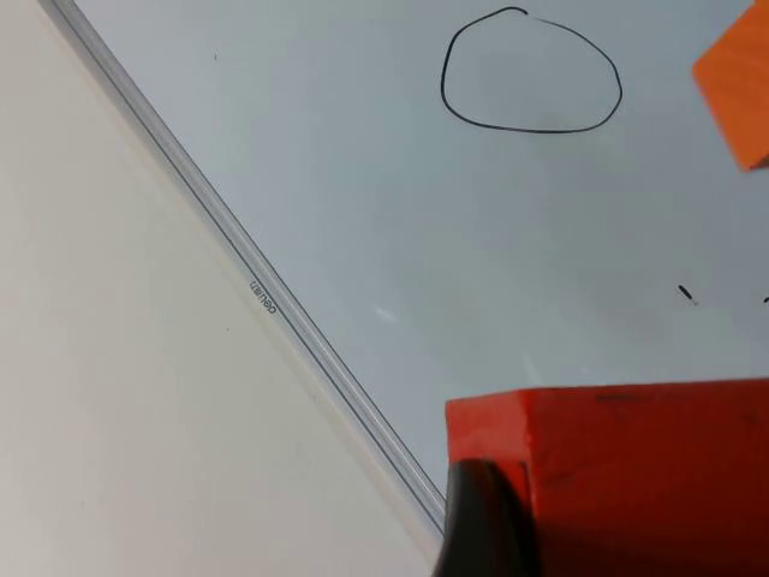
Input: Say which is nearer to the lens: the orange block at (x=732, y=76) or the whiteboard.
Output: The orange block is closer to the camera.
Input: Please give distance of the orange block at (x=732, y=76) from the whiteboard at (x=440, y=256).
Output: Looks like 0.173 m.
